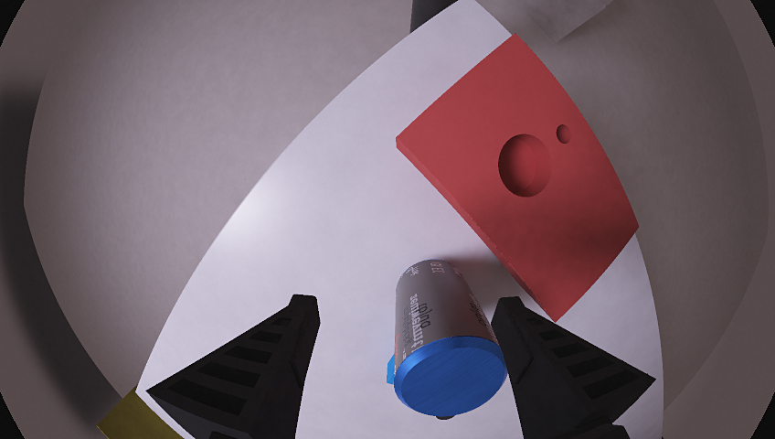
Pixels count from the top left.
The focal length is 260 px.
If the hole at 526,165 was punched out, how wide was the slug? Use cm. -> 4 cm
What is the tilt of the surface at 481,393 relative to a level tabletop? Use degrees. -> 0°
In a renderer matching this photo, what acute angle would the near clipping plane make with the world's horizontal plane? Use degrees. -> 12°
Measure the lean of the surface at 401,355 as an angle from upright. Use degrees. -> 0°
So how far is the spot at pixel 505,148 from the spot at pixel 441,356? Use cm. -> 13 cm
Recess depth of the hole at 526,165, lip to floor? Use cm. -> 2 cm
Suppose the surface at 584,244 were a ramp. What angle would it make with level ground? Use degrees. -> 0°
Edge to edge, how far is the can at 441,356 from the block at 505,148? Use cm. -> 3 cm
